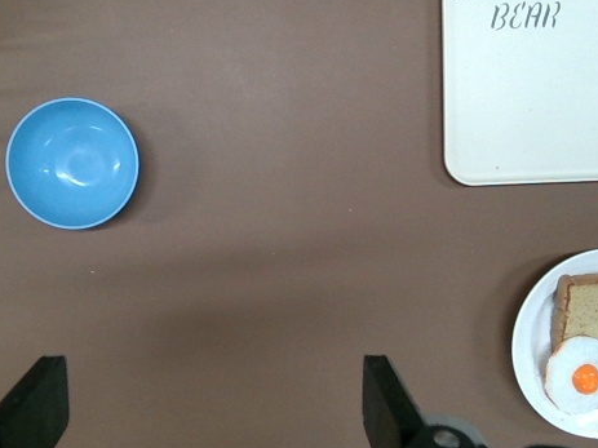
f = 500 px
> Compare the true physical dimensions of the egg and the blue bowl located at (70, 152). Which is smaller?
A) the blue bowl B) the egg
B
> Should the egg go left or right if it is to be horizontally centred in this photo?
A) right B) left
B
> Direction check: does moving the blue bowl located at (70, 152) to the tray located at (549, 35) mean going left or right in the image?
A) right B) left
A
> The blue bowl located at (70, 152) is the goal: which vertical direction on screen gets the egg there?
A) down B) up
B
> Starting from the egg, which way in the image do you go to reach the tray located at (549, 35): up or down?
A) up B) down
A
